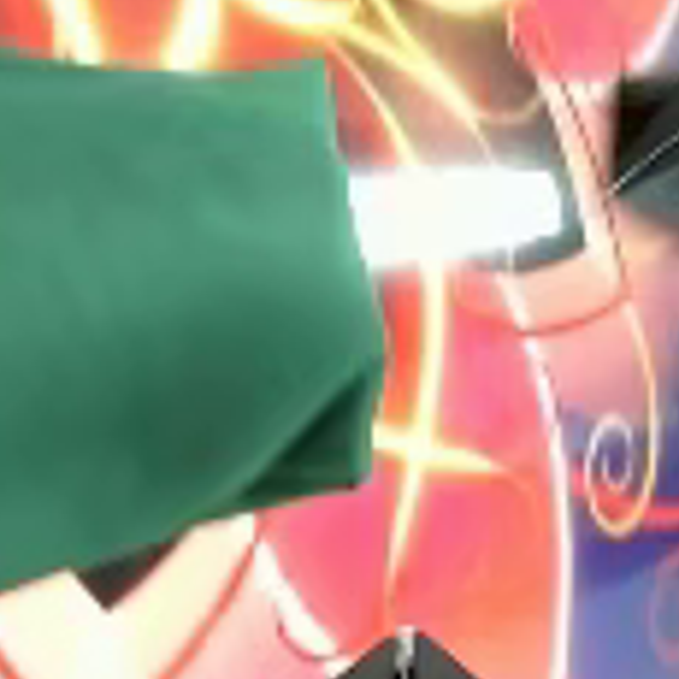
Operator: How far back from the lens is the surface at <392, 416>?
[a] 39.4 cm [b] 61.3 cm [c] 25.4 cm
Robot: [b]
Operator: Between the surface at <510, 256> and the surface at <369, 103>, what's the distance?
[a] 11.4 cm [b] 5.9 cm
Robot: [a]
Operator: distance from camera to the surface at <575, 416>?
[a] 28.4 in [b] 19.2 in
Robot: [a]
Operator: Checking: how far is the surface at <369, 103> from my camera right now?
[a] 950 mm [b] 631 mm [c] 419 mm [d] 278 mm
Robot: [b]
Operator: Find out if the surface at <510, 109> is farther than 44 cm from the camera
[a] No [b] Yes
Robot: [b]
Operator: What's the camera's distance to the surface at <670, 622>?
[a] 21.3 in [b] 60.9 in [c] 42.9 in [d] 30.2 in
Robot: [d]
